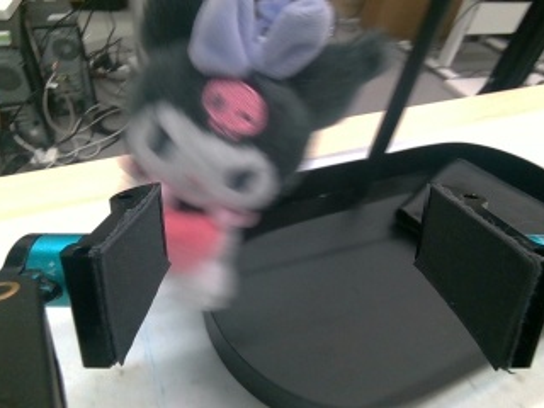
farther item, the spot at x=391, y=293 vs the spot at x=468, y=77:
spot at x=468, y=77
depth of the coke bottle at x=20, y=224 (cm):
coke bottle not visible
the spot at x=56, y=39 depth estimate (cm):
123.0
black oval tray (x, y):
x=342, y=340
